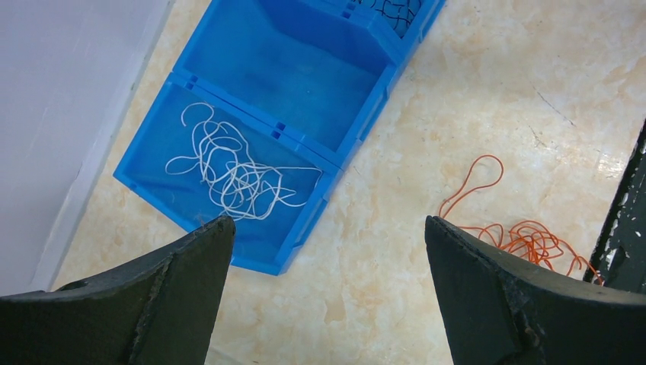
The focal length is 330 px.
### How far the fingers are from the blue bin at x=292, y=64? (in inches)
Approx. 15.6 inches

